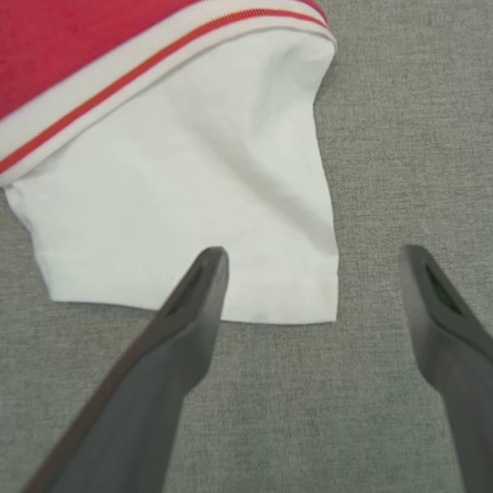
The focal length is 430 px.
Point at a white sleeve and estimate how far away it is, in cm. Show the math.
Pixel: (189, 175)
Edge pixels: (15, 180), (324, 175)
Size in pixels = √((324 - 15)² + (180 - 175)²) = 309 px
Physical size ≈ 11.4 cm
Distance from the camera = focal length · physical size / size in pixels = 430 · 11.4 / 309 = 15.9 cm
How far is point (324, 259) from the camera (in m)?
0.160
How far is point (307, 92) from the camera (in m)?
0.169
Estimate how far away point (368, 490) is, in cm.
15.5
